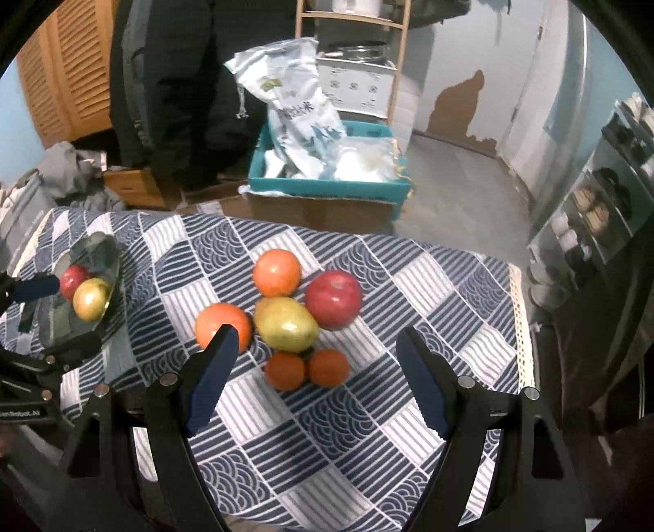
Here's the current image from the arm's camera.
Can the camera see the tangerines right now? Write 1 for yes and 0 for no. 1
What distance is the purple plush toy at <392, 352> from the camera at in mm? I can't spot any purple plush toy.
